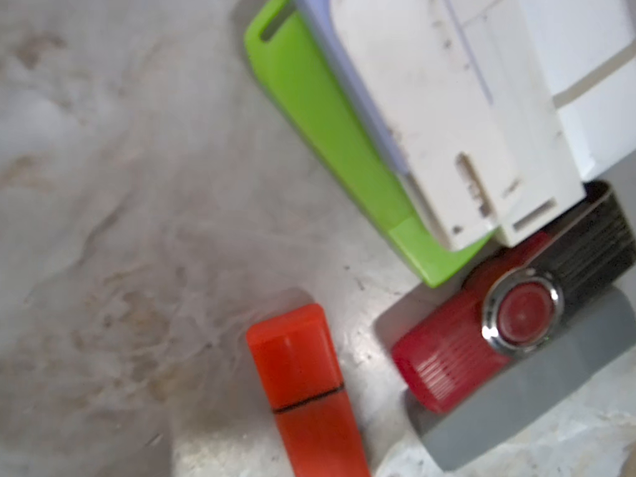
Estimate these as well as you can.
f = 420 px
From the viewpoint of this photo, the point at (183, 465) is 87 mm away.
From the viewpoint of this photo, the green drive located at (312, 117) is 72 mm away.
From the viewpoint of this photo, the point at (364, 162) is 76 mm away.
